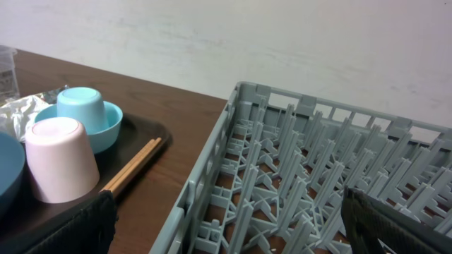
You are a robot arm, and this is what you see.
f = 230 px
- camera-to-brown tray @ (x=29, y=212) distance: 25.4 cm.
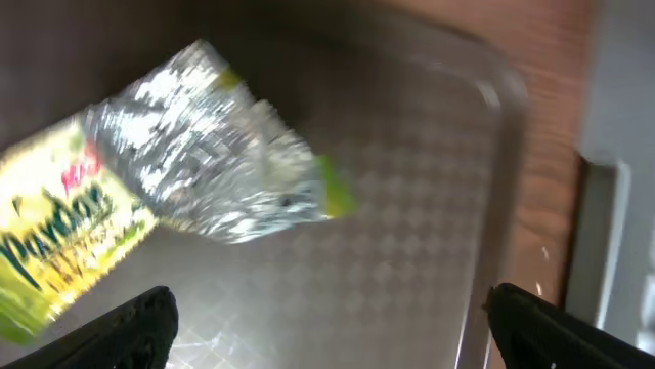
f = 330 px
- camera-to-wrapper @ (x=76, y=220) distance: 12.6 cm.
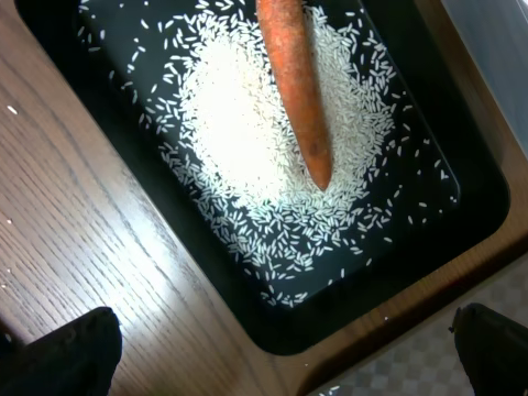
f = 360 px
- camera-to-black tray @ (x=284, y=329) distance: 25.1 cm.
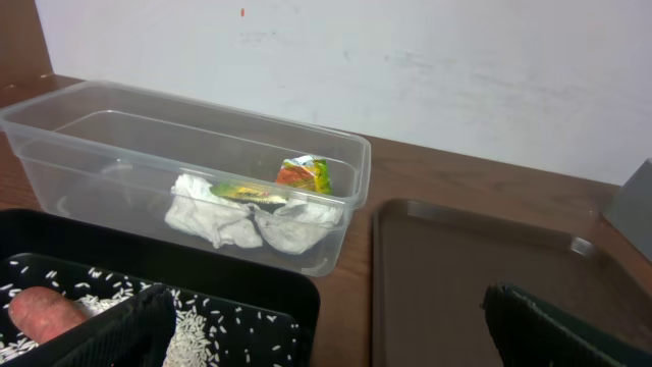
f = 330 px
- camera-to-black tray @ (x=51, y=243) distance: 27.0 cm.
